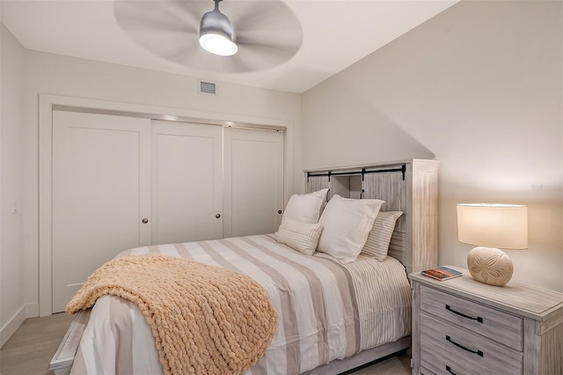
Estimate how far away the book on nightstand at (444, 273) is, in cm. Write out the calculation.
Opposite edges: (421, 272), (462, 274)
Actual size ≈ 26.1 cm
Size in pixels = sqrt((462 - 421)^2 + (274 - 272)^2) = 41 px
Focal length ≈ 270 px
Distance from the camera = focal length * actual size / size in pixels = 270 * 26.1 / 41 = 171.9 cm
